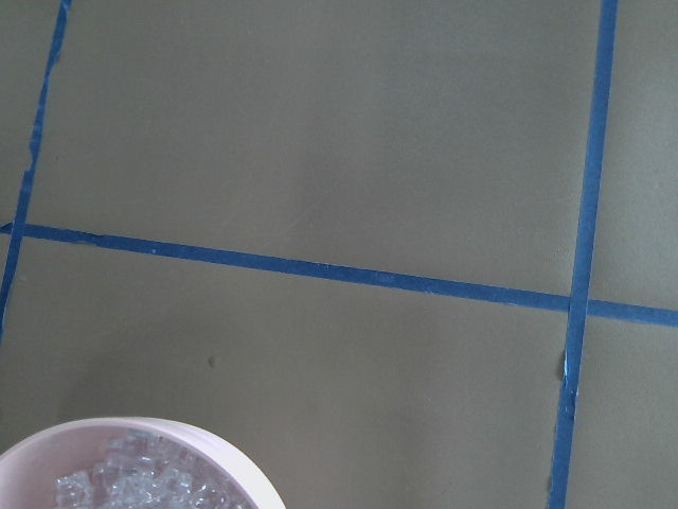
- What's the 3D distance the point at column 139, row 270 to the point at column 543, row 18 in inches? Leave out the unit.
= 13.0
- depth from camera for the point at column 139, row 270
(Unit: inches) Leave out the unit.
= 13.9
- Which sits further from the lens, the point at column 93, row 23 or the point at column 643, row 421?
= point at column 93, row 23
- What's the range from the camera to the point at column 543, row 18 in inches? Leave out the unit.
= 13.0
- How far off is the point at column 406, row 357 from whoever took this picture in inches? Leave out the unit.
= 12.6
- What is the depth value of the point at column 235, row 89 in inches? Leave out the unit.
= 14.0
